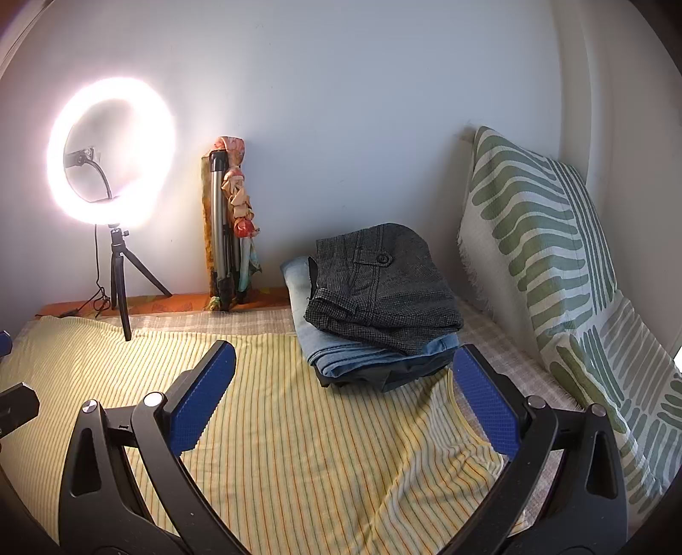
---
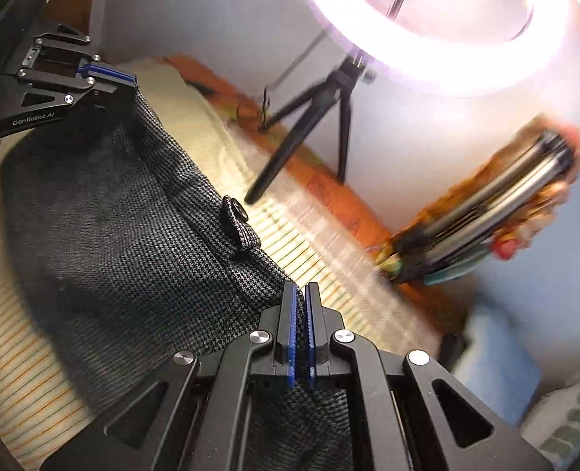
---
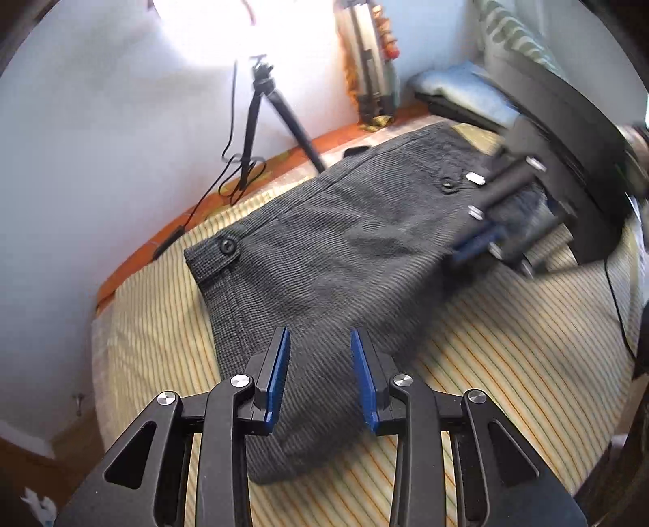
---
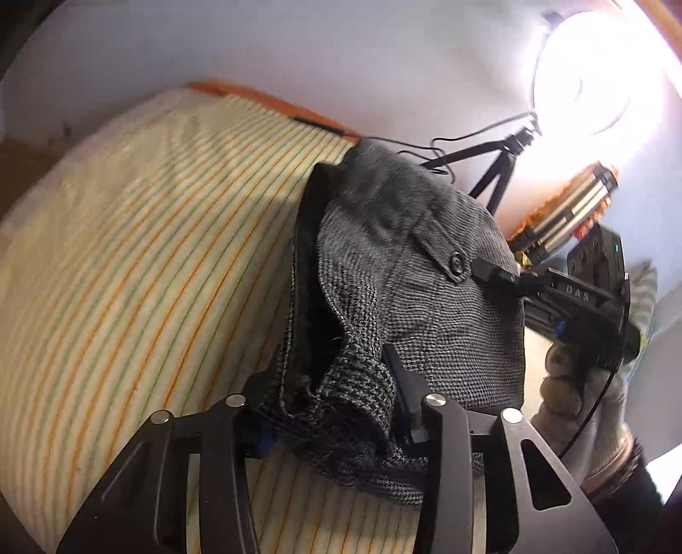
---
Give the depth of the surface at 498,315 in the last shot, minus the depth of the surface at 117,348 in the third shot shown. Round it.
-8 centimeters
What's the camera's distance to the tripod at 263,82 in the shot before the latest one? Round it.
27 centimeters
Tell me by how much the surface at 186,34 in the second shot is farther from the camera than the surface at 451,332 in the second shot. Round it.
8 centimeters
